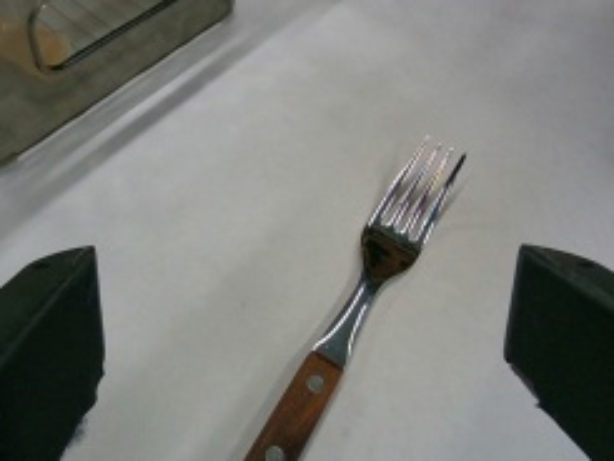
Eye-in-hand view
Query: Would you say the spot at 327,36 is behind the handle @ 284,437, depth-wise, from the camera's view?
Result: yes
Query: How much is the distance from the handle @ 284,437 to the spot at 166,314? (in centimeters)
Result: about 5.8 centimeters
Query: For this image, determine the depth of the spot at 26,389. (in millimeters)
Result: about 67 millimeters
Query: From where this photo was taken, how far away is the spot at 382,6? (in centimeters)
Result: about 30.0 centimeters
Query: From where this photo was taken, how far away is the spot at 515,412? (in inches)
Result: about 7.8 inches
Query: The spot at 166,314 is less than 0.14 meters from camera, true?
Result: no
